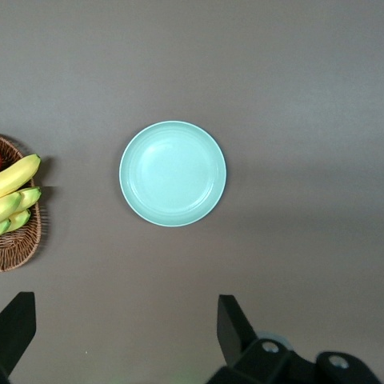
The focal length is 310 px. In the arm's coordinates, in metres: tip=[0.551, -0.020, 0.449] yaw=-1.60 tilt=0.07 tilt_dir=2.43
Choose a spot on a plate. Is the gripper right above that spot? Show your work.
Plate: at (172, 174)
Where the gripper would land: (151, 194)
Gap right in the picture ≈ 0.040 m
Gap up in the picture ≈ 0.037 m
Picture right, in the arm's axes = (cos(yaw), sin(yaw)) = (cos(-1.60), sin(-1.60)) = (-0.029, -1.000)
Picture up, in the arm's axes = (-sin(yaw), cos(yaw)) = (1.000, -0.029)
Move = gap right × picture right + gap up × picture up = 0.040 × (-0.029, -1.000) + 0.037 × (1.000, -0.029) = (0.036, -0.041) m
New position = tip + move = (0.551, -0.020) + (0.036, -0.041) = (0.587, -0.061) m
Length of the move = √(0.036² + (-0.041)²) = 0.055 m
Lined up (within 0.02 m)? 0.055 ≥ 0.02, so no
